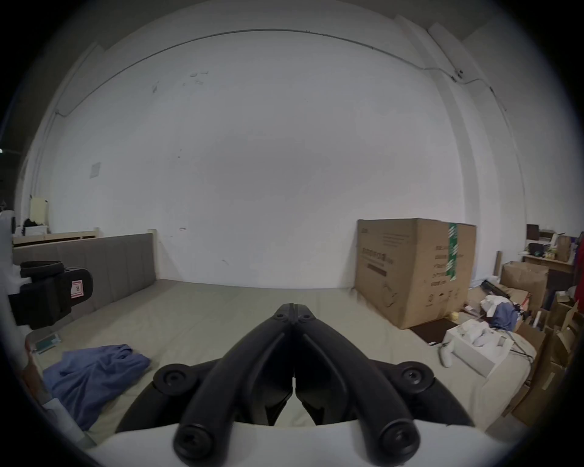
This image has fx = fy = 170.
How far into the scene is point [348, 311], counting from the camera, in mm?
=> It's roughly 805 millimeters from the lens.
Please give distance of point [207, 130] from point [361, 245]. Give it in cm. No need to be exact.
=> That's roughly 139 centimeters.
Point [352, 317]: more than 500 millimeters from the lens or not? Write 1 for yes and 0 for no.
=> 1
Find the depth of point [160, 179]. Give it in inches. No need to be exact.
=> Somewhere near 41 inches.
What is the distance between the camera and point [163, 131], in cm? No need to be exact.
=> About 100 centimeters.
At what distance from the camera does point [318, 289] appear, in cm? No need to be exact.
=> 114 centimeters or so.
